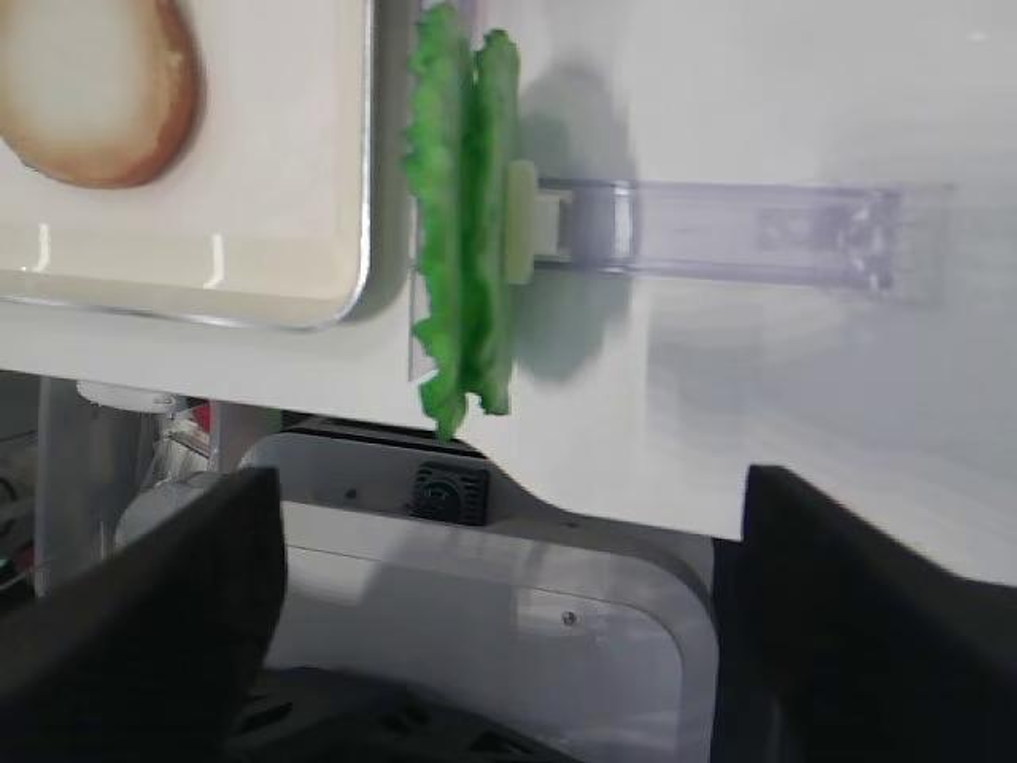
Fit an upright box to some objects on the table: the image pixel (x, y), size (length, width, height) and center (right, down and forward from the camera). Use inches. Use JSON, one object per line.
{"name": "clear plastic holder", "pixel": [889, 240], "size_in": [5.4, 1.5, 1.7], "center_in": [2.9, -1.9, 10.1]}

